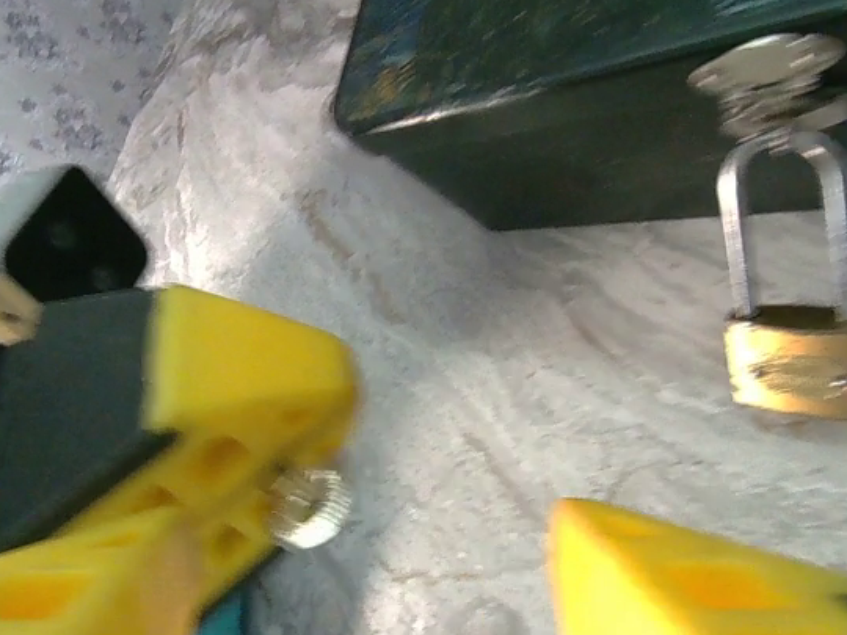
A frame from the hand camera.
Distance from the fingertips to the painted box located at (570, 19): 12.3 cm.
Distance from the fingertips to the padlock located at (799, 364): 11.9 cm.
